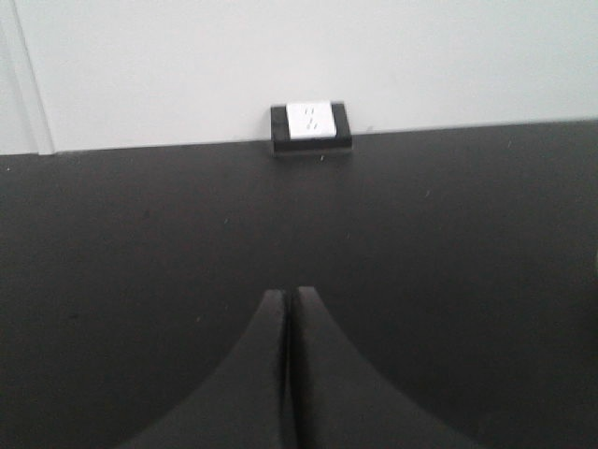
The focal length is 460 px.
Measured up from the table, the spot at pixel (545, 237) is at 0 cm.
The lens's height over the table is 29 cm.
